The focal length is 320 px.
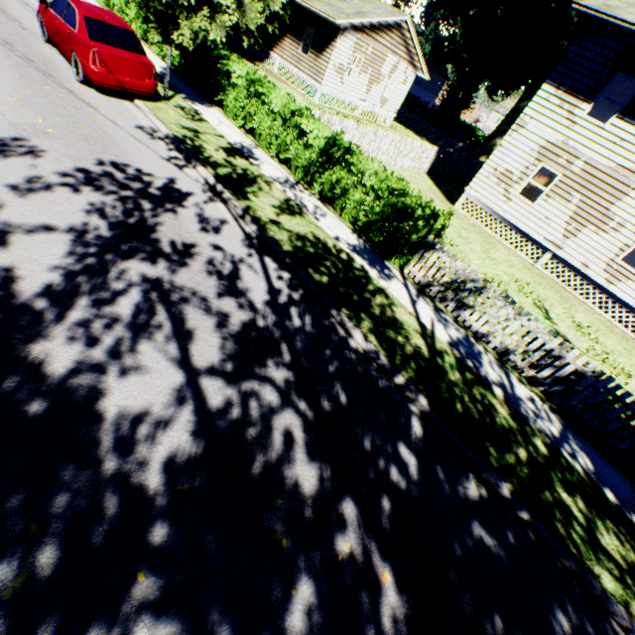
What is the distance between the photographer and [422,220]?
8031mm

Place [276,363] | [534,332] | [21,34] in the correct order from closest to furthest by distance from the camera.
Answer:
[276,363] < [534,332] < [21,34]

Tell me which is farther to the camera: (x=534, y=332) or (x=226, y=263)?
(x=534, y=332)

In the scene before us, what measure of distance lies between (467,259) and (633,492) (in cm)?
825

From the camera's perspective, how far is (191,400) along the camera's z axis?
13.0ft

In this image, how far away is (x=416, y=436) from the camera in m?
5.00

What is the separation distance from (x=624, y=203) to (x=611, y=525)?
13.3 meters

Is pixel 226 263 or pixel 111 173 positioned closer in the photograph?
pixel 226 263

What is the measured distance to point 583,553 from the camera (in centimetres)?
464

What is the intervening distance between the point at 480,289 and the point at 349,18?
21.1 meters

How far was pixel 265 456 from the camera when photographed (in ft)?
12.6

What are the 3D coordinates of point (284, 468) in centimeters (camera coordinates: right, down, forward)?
(-40, 183, 384)

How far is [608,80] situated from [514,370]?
13.2 metres

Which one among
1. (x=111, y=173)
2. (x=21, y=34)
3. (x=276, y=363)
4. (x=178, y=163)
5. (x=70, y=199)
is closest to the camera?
(x=276, y=363)

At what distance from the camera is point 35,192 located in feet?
17.5

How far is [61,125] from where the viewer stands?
714 centimetres

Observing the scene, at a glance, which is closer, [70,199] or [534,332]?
[70,199]

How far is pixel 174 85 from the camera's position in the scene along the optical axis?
12086 mm

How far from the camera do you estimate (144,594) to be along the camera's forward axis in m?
2.64

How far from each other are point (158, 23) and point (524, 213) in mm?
15996

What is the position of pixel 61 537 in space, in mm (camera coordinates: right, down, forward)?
(-2166, 1856, 2682)

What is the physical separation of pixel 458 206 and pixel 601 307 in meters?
8.44

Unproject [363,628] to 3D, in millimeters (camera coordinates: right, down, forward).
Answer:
(447, 3016, 3078)
